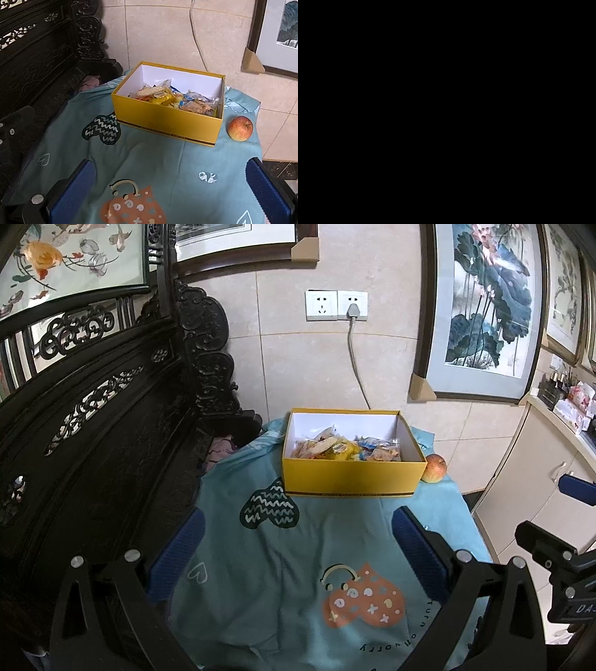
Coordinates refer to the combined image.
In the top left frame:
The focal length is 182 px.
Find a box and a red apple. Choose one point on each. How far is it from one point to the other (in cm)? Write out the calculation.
Box: pixel (167, 119), depth ≈ 50.5 cm
Red apple: pixel (240, 128), depth ≈ 50.7 cm
Gap across the image ≈ 21.7 cm
Depth gap = 50.7 − 50.5 = 0.2 cm
Distance = √(gap across the image² + depth gap²) = √(21.7² + 0.2²) = 21.7 cm
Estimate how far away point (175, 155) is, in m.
0.51
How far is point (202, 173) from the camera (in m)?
0.46
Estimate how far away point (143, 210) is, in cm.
37.8
